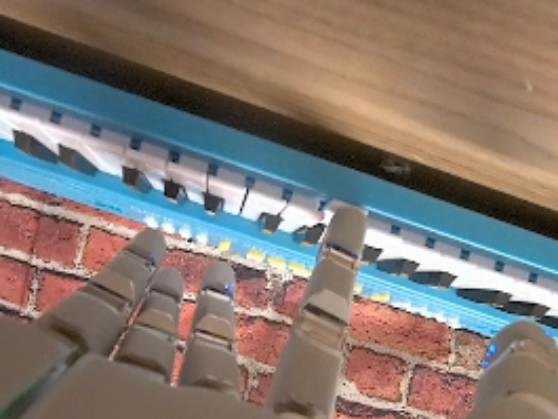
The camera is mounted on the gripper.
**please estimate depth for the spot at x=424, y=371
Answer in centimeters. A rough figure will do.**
68

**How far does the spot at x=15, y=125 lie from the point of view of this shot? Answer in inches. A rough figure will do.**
8

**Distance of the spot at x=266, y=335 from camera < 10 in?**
no

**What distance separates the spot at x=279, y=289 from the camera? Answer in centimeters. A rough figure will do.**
70

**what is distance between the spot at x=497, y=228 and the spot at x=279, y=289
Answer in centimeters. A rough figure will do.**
53

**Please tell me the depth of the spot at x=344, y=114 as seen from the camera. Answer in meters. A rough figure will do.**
0.17

